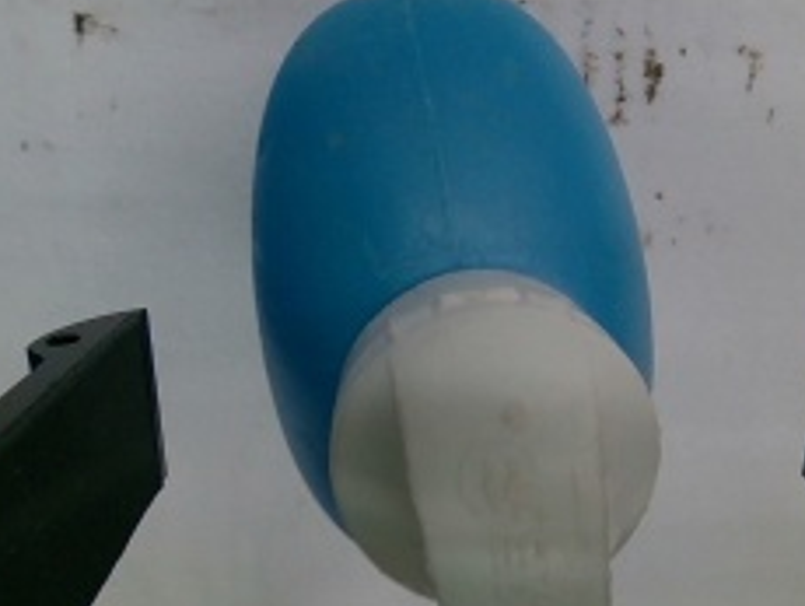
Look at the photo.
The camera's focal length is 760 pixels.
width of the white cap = 3.1 cm.
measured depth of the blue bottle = 8.3 cm.
